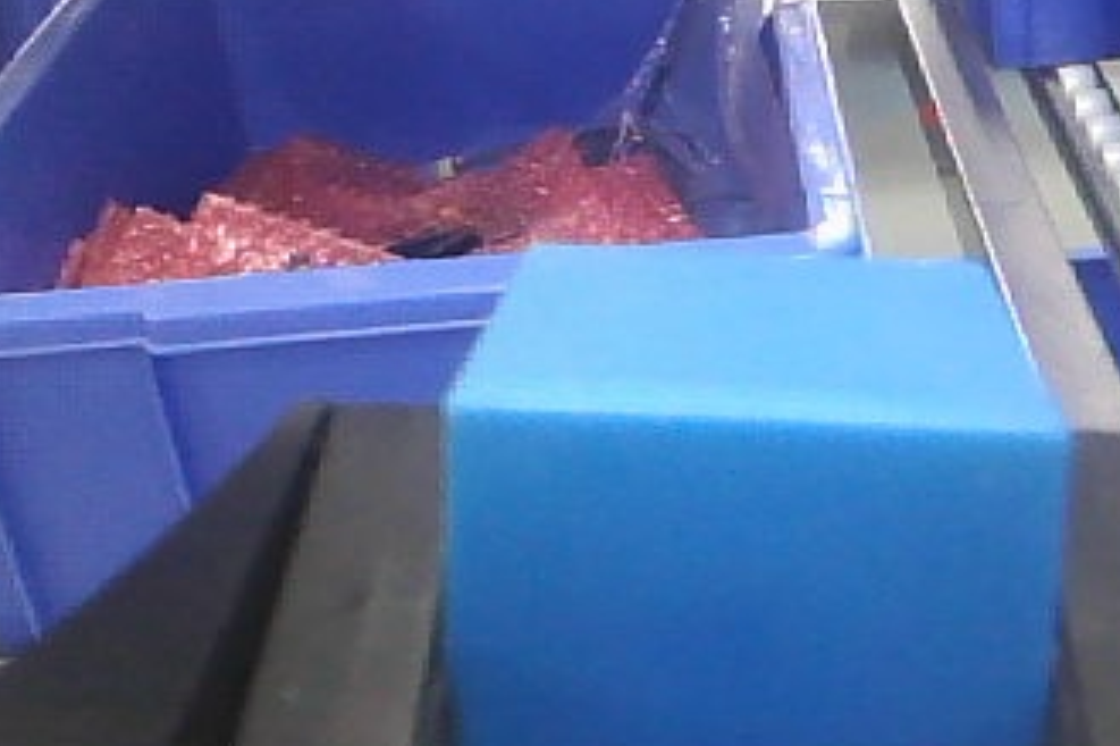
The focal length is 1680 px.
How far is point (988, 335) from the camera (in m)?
0.10
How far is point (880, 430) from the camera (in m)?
0.09
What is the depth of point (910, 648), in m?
0.09
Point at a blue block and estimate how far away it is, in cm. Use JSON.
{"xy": [760, 492], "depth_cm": 8.8}
